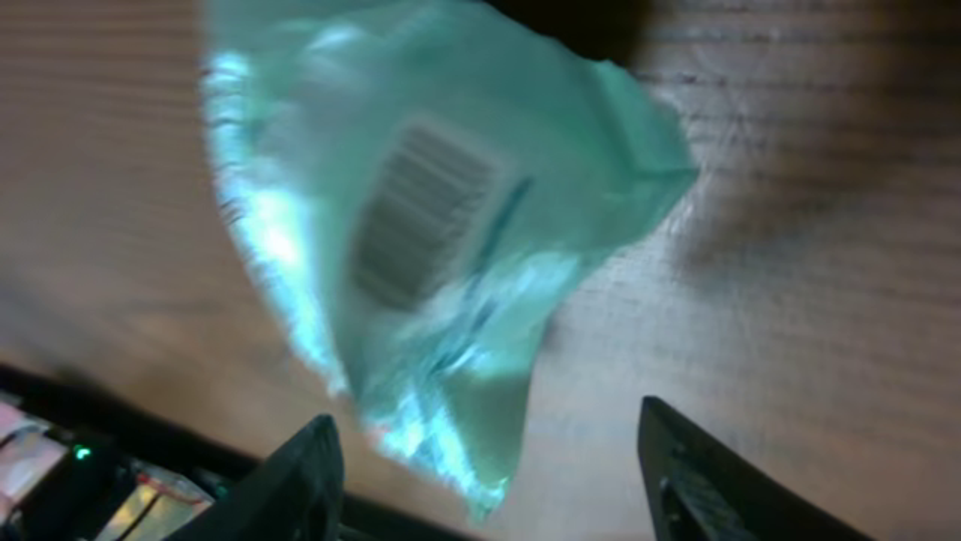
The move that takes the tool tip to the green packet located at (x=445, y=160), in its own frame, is 0.3 cm to the left, 5.9 cm up and 1.5 cm back.
